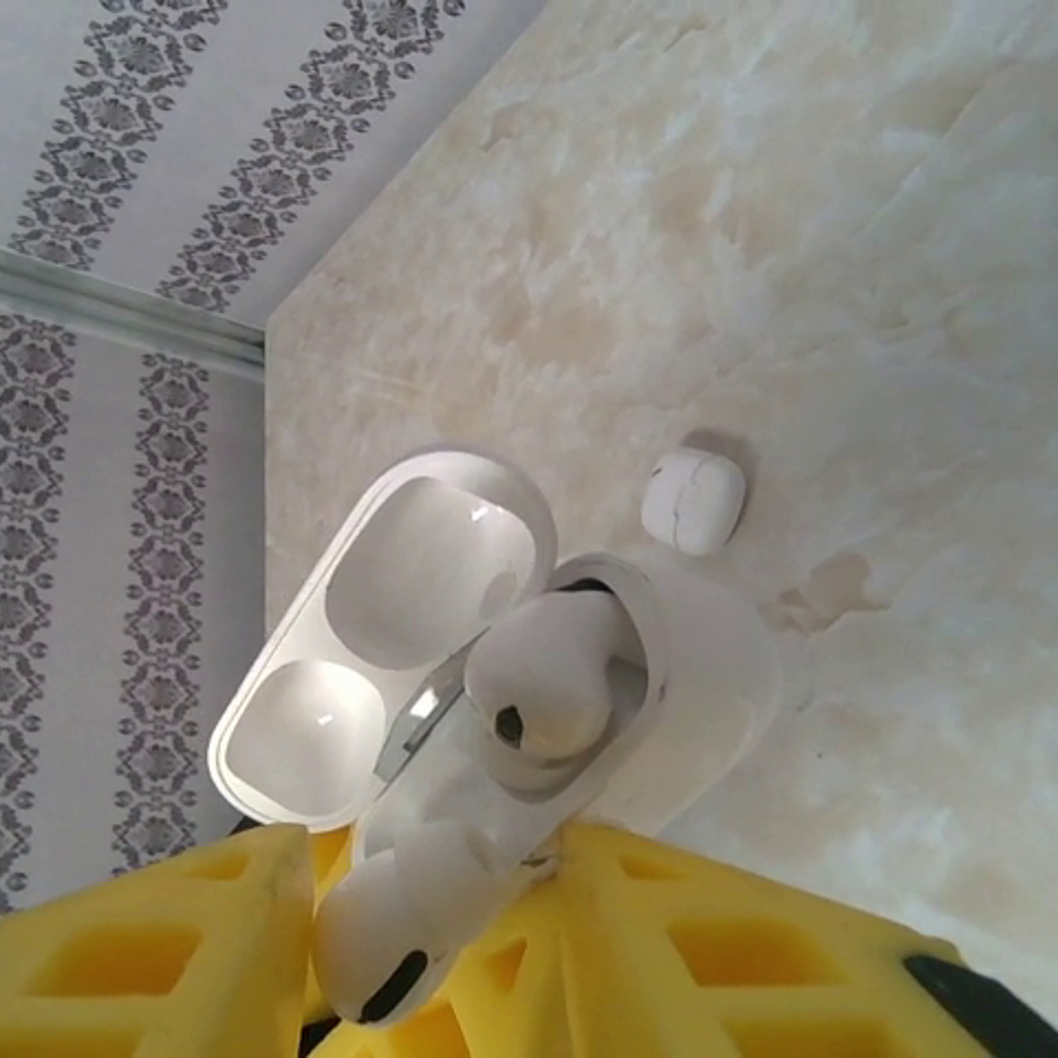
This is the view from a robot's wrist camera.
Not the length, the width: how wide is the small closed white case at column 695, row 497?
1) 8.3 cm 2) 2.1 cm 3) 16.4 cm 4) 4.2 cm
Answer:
4
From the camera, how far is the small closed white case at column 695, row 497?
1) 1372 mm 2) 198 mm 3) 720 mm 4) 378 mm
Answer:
4
